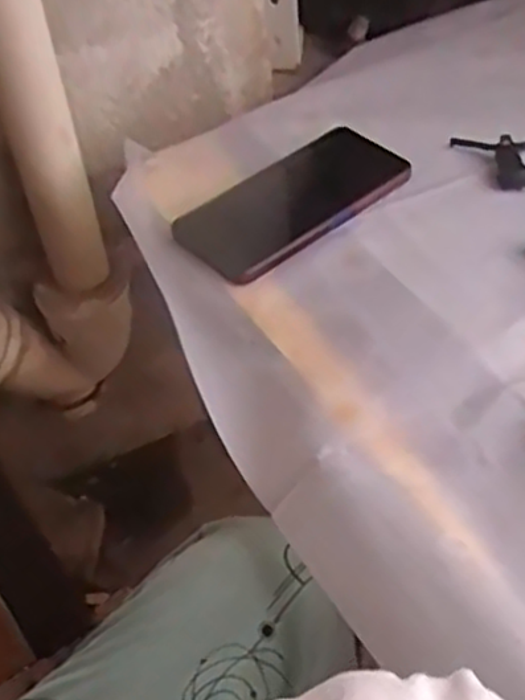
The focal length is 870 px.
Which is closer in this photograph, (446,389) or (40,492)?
(446,389)

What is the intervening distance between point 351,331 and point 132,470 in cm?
59.3

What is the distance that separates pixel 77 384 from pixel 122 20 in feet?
1.054

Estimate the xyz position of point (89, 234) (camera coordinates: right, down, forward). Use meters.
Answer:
(-0.147, -0.098, 0.776)

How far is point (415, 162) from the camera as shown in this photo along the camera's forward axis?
2.070 feet

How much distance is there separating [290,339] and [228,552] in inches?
5.35

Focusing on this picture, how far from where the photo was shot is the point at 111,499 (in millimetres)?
1017

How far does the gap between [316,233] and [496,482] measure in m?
0.229

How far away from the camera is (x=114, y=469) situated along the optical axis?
1.041m

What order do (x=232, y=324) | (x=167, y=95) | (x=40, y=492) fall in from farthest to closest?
(x=40, y=492)
(x=167, y=95)
(x=232, y=324)

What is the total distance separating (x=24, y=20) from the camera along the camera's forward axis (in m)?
0.613

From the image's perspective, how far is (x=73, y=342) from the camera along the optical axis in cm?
79.6

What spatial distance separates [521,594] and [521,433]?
98 mm

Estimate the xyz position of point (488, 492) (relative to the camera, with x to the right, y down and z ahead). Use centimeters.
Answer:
(11.6, 7.3, 43.1)

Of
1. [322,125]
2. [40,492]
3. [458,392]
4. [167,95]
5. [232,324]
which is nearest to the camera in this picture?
[458,392]

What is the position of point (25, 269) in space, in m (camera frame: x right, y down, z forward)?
(-0.210, -0.070, 0.809)

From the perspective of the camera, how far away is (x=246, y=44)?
753 mm

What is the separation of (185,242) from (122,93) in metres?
0.207

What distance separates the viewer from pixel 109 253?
2.722 ft

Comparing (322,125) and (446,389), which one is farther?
(322,125)

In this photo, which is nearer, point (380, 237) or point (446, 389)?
point (446, 389)

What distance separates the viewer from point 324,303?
0.545m

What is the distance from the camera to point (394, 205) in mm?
612
